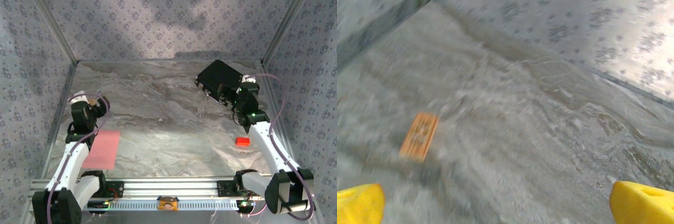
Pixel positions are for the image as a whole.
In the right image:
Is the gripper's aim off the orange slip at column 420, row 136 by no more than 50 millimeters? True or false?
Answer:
false
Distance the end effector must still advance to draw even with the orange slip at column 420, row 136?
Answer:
0.17 meters
